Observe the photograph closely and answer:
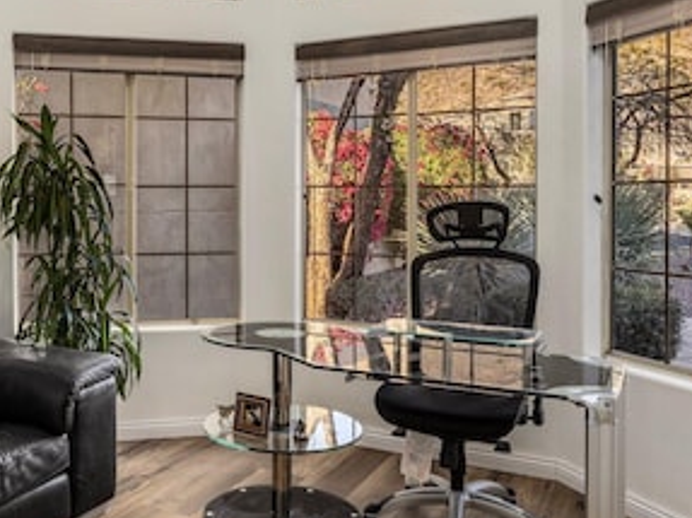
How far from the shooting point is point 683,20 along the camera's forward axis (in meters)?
3.18

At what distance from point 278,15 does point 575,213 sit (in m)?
1.82

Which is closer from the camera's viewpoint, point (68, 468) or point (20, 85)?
point (68, 468)

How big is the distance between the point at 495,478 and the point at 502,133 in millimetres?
1659

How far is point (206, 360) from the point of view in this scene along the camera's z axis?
413cm

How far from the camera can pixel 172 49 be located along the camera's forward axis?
12.7ft

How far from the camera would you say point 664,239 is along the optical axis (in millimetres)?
3496

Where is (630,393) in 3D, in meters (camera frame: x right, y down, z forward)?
(1.13, 0.55, 3.49)

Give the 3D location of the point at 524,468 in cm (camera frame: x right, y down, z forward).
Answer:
(81, 99, 396)

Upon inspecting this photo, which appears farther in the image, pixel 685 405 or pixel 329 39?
pixel 329 39

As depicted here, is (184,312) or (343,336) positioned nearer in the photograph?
(343,336)

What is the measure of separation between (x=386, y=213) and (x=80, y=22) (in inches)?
74.7

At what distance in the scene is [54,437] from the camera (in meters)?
2.74

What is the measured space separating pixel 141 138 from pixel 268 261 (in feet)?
3.20

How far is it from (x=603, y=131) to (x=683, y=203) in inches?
19.2

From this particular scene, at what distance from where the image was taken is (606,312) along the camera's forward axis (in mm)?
3744

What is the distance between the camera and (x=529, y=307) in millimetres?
3265

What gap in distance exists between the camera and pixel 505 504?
10.4ft

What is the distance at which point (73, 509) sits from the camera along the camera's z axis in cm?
286

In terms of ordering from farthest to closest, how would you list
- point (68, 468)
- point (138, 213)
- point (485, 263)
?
1. point (138, 213)
2. point (485, 263)
3. point (68, 468)

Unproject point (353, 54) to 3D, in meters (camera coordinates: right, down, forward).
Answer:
(0.02, -1.07, 3.99)

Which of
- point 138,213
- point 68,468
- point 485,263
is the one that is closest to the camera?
point 68,468

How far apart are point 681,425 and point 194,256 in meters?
2.35
